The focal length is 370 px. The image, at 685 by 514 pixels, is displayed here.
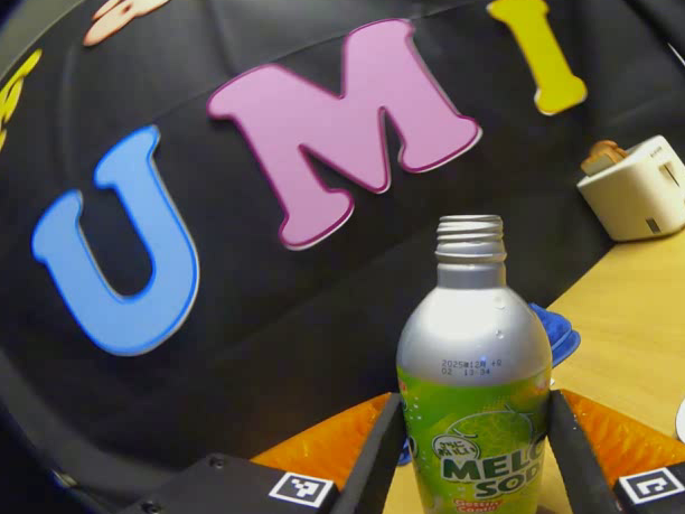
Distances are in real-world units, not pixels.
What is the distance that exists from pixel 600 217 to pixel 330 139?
53.7 centimetres

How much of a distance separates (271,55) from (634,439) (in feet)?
2.229

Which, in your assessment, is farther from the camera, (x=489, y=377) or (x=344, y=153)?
(x=344, y=153)

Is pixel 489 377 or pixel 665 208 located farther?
pixel 665 208

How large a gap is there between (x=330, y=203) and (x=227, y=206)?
6.34 inches

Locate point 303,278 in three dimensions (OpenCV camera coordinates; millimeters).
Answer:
(-59, 36, 538)

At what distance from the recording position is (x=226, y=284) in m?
0.533

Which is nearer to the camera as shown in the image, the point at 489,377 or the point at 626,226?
the point at 489,377

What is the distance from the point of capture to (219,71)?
0.525 meters

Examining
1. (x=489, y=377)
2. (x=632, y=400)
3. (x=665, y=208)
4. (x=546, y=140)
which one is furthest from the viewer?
(x=546, y=140)

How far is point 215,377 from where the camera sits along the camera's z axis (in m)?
0.538

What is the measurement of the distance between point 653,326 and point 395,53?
616 mm

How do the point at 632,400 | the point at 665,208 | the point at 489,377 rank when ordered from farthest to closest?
the point at 665,208 → the point at 632,400 → the point at 489,377

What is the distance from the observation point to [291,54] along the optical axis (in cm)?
52.7

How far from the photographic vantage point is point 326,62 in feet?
1.723

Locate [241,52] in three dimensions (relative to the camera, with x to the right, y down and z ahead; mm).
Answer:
(-217, -386, 525)

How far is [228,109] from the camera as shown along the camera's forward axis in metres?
0.521

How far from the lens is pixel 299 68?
52.5cm

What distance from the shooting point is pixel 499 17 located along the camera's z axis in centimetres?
51.3

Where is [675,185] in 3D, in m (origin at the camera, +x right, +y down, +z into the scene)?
(0.550, -0.136, 0.397)

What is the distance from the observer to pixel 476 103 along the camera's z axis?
0.540 metres

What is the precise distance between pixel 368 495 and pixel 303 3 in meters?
0.758

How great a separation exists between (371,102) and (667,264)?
21.78 inches
